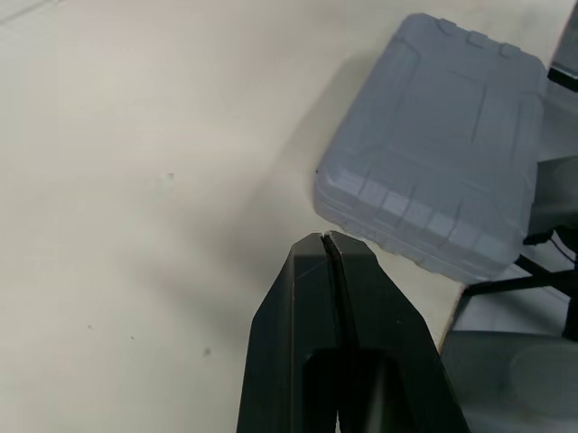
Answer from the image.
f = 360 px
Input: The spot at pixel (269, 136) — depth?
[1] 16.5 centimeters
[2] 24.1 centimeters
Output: 2
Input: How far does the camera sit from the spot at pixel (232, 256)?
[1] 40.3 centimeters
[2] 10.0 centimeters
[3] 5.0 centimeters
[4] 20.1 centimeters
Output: 4
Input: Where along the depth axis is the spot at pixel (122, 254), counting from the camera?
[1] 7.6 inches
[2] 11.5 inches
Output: 1
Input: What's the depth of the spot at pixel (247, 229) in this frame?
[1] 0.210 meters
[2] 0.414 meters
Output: 1
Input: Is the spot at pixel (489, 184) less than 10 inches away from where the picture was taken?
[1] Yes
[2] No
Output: 1
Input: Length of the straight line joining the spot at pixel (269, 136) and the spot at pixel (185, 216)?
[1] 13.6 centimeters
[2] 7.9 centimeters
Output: 2
